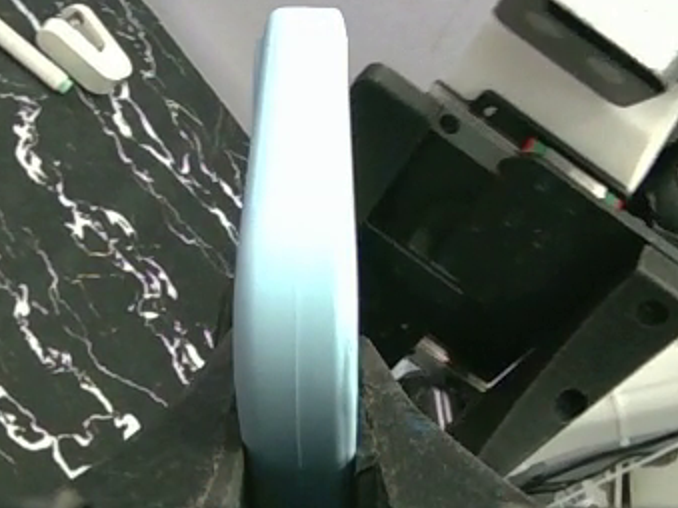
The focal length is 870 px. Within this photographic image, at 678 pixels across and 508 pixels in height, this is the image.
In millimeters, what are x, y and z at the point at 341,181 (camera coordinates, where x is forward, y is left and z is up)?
(103, 0, 9)

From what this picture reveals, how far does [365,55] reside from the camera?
0.766 metres

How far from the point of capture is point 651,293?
219mm

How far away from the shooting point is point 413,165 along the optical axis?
23.0 centimetres

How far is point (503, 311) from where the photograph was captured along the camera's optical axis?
25.0 cm

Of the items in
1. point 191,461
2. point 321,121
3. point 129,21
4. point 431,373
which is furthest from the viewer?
point 129,21

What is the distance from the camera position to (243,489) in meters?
0.092

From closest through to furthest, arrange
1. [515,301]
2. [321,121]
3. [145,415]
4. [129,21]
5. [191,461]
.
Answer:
[191,461], [321,121], [515,301], [145,415], [129,21]

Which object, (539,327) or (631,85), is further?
(539,327)

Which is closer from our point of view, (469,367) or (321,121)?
(321,121)

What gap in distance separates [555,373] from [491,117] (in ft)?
0.230

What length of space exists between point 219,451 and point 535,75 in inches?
6.49

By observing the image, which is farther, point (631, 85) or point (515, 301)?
point (515, 301)

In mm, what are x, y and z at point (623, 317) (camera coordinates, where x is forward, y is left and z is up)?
(223, -72, -16)

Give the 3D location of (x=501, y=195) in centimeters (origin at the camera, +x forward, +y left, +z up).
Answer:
(22.9, -4.3, 1.6)

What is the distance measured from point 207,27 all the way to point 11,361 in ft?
1.338

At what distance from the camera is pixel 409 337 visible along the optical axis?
264 millimetres

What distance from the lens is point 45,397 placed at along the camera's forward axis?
19.18 inches

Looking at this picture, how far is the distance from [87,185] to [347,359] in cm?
52.8

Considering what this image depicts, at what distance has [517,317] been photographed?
9.84 inches

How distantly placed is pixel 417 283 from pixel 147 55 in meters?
0.527

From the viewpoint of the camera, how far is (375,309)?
26.1 centimetres

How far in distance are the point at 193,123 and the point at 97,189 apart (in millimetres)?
153
